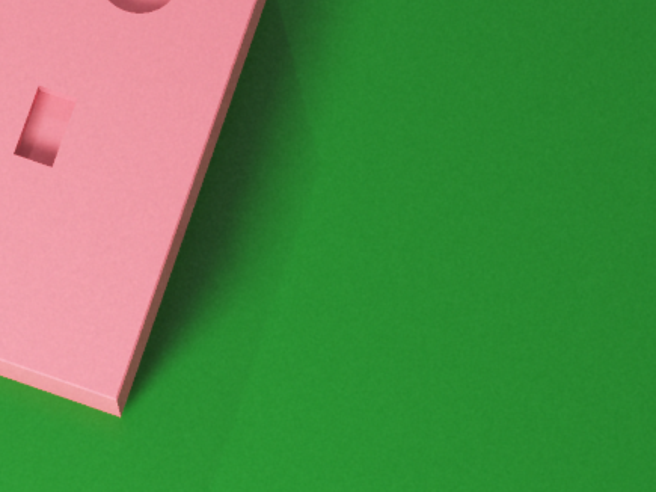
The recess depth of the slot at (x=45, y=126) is 0.005 m.
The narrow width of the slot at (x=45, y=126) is 0.010 m.
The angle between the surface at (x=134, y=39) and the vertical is 90 deg.
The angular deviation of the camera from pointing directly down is 11 deg.
